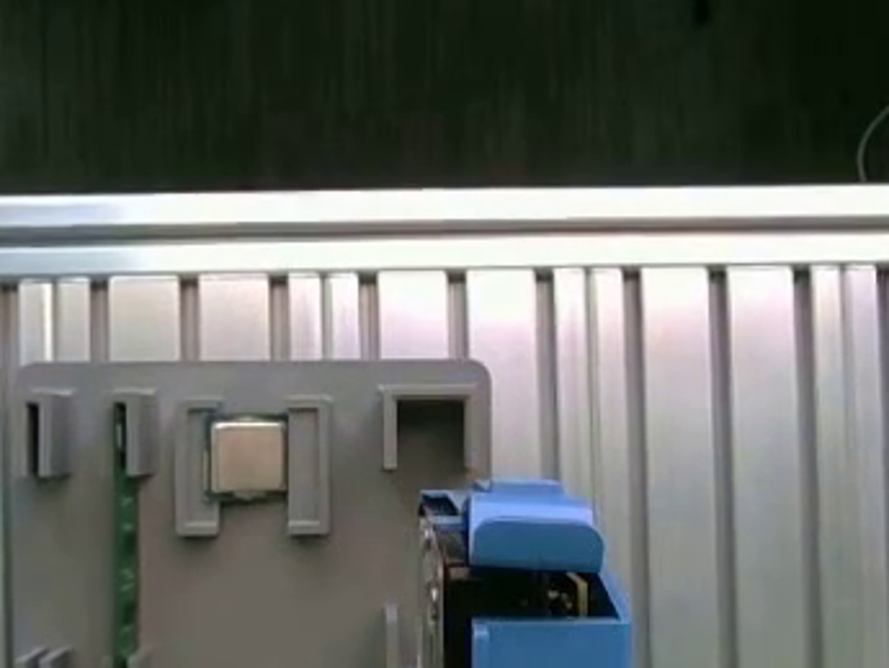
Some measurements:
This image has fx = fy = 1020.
(1) Camera-to-green memory stick located at <122, 535> range, in inches?
Solution: 16.6 inches
(2) What distance is there between the grey holder tray located at <238, 638> and the small chip located at <248, 460>, in inches?
Solution: 3.1 inches
(3) For this image, determine the depth of the grey holder tray located at <238, 638>. [inches]
Solution: 17.4 inches
(4) Let's figure out how wide the small chip located at <248, 460> is. [inches]
Solution: 1.2 inches
(5) For this image, determine the depth of the small chip located at <248, 460>. [inches]
Solution: 17.1 inches
